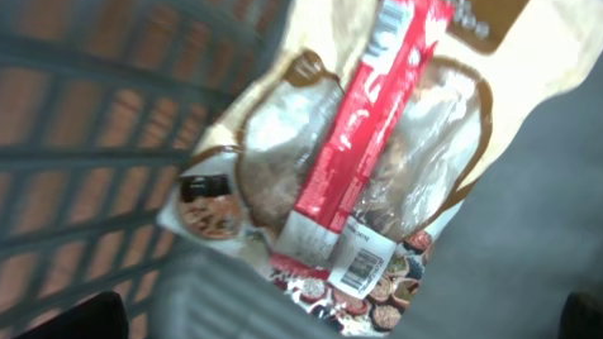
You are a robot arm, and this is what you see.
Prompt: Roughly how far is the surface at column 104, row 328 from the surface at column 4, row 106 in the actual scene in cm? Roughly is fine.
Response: Roughly 8 cm

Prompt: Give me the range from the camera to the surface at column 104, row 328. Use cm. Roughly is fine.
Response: Roughly 9 cm

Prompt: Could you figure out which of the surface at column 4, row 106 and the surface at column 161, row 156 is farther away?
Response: The surface at column 161, row 156

